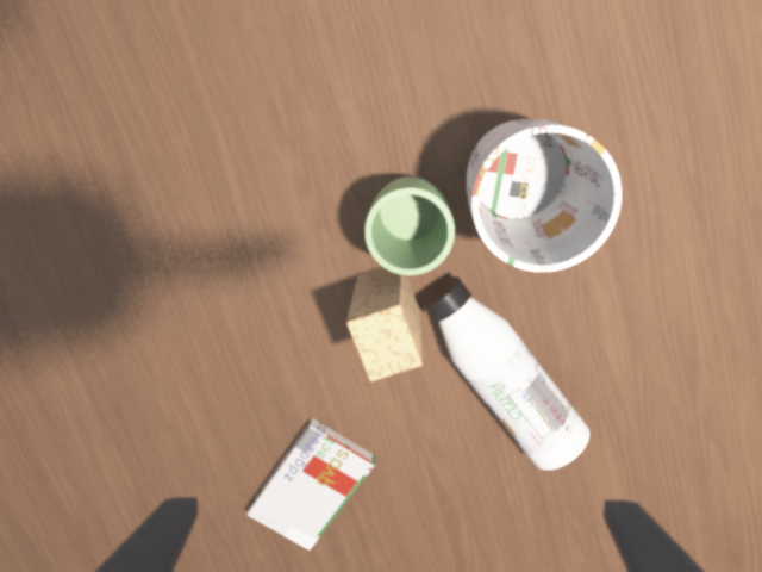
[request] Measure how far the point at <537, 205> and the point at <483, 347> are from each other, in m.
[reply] about 0.10 metres
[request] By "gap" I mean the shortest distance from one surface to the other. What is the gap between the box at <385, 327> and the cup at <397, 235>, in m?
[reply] about 0.01 metres
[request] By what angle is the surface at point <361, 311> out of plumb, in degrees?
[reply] about 1°
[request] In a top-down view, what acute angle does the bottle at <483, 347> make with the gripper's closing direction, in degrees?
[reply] about 53°
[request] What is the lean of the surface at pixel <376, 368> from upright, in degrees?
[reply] about 90°
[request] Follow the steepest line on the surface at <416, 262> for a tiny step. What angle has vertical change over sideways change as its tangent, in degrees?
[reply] about 89°
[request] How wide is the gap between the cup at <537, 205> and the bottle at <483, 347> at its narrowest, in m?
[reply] about 0.04 metres
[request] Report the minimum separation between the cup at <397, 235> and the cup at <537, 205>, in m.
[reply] about 0.01 metres
